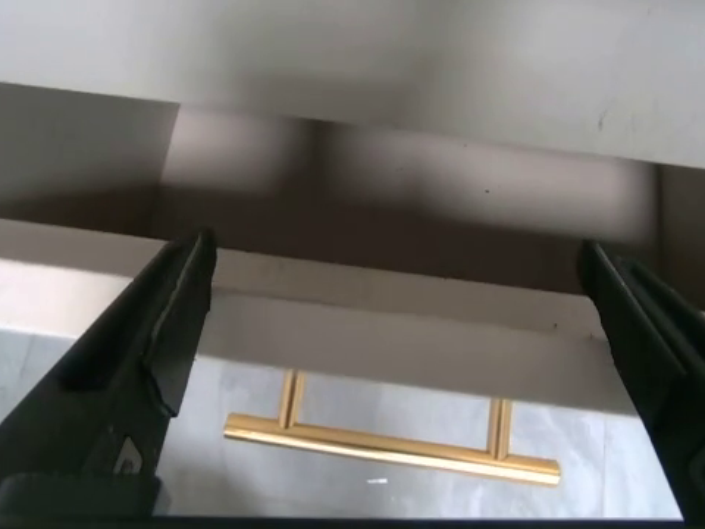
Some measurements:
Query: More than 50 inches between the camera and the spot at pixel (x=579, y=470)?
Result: No.
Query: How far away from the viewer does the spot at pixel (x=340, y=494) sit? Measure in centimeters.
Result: 64 centimeters.
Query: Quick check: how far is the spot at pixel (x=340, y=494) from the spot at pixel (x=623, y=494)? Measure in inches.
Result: 15 inches.
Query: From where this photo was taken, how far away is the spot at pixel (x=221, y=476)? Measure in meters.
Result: 0.65 meters.
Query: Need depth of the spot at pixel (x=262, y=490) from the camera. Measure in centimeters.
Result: 64 centimeters.
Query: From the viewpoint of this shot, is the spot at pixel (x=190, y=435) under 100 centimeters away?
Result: Yes.
